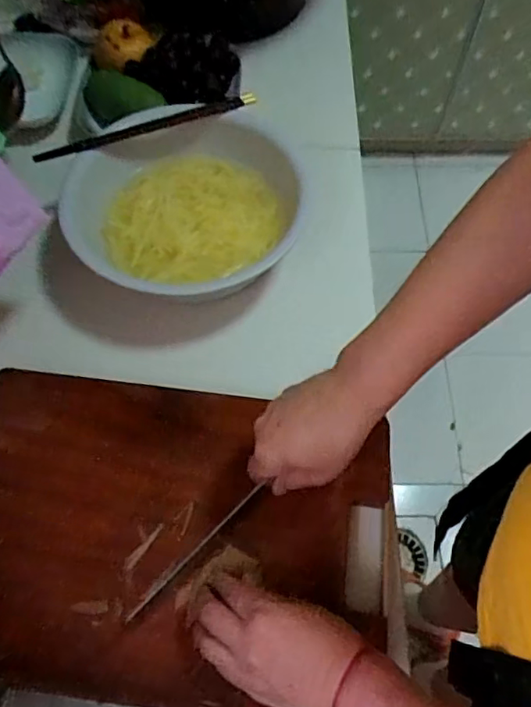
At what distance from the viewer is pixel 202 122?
0.626 m

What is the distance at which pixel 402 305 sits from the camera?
372 millimetres

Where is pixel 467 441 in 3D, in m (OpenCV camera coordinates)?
(0.475, 0.207, 1.334)

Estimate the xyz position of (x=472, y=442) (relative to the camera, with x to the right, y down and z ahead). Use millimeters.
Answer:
(489, 211, 1335)

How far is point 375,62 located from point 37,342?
1.217 meters

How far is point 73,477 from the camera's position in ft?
1.665

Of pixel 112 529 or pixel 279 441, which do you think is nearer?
pixel 279 441

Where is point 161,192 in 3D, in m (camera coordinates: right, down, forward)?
(-0.118, -0.182, 0.640)

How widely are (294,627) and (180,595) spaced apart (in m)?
0.125

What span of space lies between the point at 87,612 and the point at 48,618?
29 millimetres

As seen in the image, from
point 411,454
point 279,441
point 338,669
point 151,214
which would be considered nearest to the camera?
point 338,669

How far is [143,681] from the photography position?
42.4cm

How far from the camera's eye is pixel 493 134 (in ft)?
5.372

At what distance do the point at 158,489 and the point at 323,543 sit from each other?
0.152m

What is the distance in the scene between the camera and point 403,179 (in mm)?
1762

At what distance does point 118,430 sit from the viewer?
1.720ft

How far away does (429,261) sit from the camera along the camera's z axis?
0.370 meters

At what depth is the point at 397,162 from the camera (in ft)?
5.744

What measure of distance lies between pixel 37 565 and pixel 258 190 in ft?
1.468

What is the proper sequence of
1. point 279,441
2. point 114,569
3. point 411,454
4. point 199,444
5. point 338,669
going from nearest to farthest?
point 338,669
point 279,441
point 114,569
point 199,444
point 411,454

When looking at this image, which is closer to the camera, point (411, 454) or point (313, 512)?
point (313, 512)

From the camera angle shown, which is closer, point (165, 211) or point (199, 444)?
point (199, 444)

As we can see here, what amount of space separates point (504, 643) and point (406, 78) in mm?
1473
